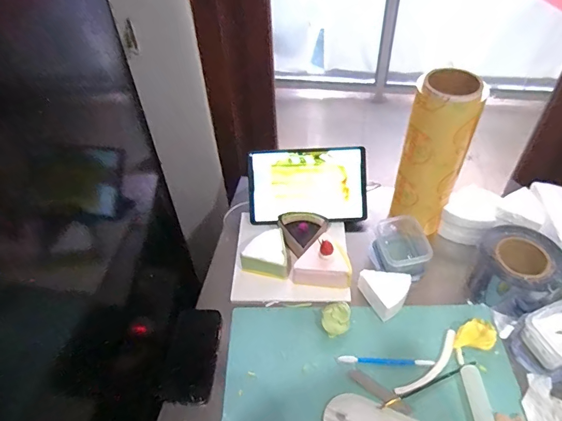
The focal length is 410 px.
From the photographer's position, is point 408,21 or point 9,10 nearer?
point 9,10

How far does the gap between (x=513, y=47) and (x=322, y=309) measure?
207.5 cm

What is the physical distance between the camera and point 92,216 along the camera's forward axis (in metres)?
0.848

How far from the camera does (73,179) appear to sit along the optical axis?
0.833 meters

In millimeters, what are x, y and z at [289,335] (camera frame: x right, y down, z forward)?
(14, 207, 683)

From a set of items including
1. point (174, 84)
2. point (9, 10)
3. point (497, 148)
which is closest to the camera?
point (9, 10)

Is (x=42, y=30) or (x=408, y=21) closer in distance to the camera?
(x=42, y=30)

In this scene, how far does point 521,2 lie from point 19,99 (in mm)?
2186

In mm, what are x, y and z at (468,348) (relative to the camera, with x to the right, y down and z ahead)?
(295, 218, 650)

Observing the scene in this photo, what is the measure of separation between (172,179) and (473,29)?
1.930 m

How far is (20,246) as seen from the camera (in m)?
0.772

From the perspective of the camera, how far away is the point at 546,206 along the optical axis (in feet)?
2.500

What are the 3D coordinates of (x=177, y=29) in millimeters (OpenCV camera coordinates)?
(-196, -344, 784)

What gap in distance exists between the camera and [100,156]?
0.857 m

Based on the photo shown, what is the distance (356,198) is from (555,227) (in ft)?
1.146

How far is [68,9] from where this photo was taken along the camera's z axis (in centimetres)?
61.1

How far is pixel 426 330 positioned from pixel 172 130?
65.3 centimetres

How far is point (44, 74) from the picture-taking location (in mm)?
730

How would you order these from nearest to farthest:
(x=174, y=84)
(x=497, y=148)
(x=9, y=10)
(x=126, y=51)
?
1. (x=9, y=10)
2. (x=126, y=51)
3. (x=174, y=84)
4. (x=497, y=148)

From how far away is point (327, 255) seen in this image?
0.710 meters

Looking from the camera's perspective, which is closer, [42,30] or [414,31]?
[42,30]

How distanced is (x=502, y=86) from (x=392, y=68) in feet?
1.932

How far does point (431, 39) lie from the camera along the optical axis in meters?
2.246
